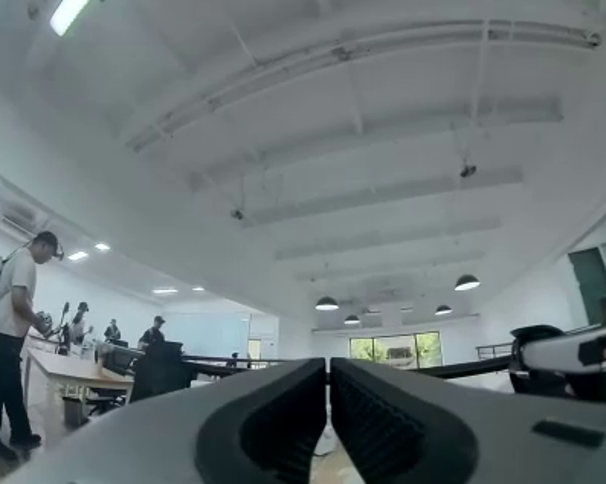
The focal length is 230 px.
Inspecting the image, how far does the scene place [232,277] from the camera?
459.6cm

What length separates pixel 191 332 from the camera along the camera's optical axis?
5.970 metres

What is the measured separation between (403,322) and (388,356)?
117.7 centimetres

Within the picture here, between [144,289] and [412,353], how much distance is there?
27.727ft

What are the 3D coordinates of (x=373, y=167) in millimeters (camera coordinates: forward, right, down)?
(3354, 1077, -1166)

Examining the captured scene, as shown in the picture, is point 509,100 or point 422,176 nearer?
point 509,100

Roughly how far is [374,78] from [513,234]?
17.846ft

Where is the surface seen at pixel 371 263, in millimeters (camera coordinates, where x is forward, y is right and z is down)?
(6108, 1881, 593)

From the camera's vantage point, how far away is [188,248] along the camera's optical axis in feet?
12.082

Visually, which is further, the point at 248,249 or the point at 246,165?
the point at 248,249

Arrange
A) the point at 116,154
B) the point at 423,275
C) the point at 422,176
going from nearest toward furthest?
the point at 116,154 < the point at 422,176 < the point at 423,275

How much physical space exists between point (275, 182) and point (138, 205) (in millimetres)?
2121

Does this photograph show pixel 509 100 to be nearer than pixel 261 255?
Yes

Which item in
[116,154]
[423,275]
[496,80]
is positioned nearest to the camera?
[496,80]

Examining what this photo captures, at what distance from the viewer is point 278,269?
244.31 inches

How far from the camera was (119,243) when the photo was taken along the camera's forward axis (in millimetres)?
2605

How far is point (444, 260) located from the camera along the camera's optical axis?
5.604 metres

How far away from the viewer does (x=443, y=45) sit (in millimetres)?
1498

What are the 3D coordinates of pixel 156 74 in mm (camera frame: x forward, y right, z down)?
(1914, -1587, -1764)

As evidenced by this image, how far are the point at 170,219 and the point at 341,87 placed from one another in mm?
3057

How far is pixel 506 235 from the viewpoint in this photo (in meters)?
4.674

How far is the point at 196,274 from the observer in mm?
3780

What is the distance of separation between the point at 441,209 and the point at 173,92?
15.767 ft
